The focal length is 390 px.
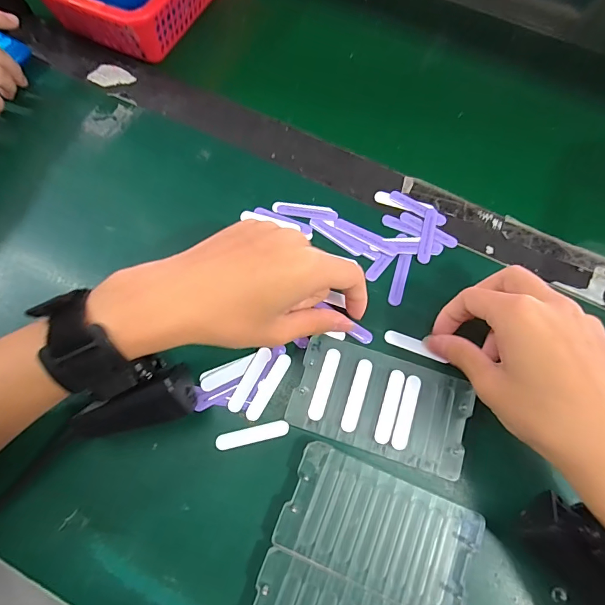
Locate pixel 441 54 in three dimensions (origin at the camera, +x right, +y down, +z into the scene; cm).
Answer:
(14.1, -25.2, 40.1)

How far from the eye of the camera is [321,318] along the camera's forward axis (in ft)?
0.887

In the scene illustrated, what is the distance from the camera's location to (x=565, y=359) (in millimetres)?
205

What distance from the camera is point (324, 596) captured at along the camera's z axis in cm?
24.0

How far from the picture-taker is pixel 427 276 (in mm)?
317

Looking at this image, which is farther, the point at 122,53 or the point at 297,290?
the point at 122,53

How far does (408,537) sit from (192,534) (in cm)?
14.0

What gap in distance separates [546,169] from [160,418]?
1.276 ft

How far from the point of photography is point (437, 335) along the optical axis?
0.957 ft

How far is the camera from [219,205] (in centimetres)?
33.6

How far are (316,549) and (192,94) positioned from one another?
39.1 cm

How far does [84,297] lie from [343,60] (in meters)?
0.342

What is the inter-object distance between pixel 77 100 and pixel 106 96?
26 mm

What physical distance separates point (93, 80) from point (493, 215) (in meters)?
0.388

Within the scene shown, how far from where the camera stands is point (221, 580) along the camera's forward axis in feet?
0.828

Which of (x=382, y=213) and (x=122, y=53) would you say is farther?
(x=122, y=53)

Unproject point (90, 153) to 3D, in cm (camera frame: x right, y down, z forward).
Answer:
(-18.7, -13.2, 34.9)

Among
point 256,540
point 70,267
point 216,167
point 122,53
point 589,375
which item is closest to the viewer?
point 589,375

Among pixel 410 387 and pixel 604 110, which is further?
pixel 604 110

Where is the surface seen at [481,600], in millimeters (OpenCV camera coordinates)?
(113, 188, 250)

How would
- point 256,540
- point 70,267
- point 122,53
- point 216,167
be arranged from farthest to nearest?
point 122,53, point 216,167, point 70,267, point 256,540

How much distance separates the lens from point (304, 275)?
0.749ft

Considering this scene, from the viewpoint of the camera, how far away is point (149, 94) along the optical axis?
372 millimetres
